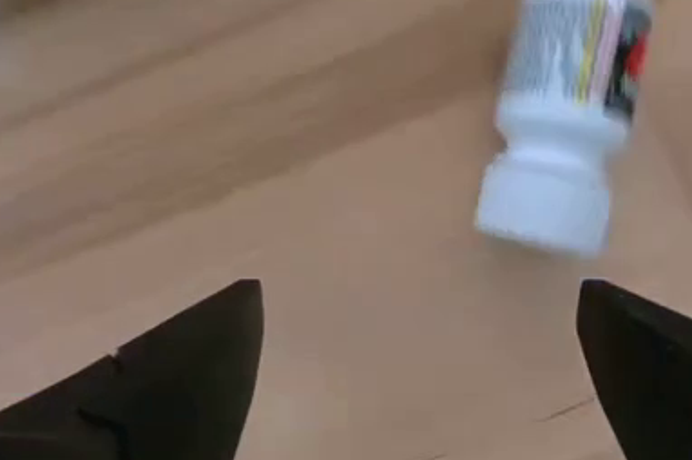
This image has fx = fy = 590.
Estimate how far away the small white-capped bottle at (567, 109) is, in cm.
15.2
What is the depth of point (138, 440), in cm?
6.1
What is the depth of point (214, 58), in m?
0.192
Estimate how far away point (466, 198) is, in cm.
18.0
